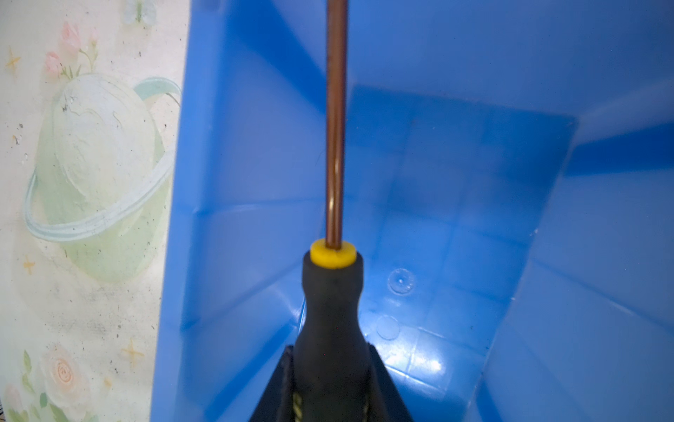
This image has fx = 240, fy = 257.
Operator: Quick one: lateral offset from the jaws to the blue bin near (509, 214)?
[A] 104 mm right
[B] 104 mm left
Robot: A
Operator: How far is the blue bin from the tool's pointing line, up or down, in the wrist camera image?
[A] 27 mm up
[B] 27 mm down
Robot: A
Operator: How much does the wrist need to advance for the fingertips to be even with the blue bin?
[A] 32 mm
[B] 243 mm
[C] 64 mm
[D] 124 mm
Robot: C
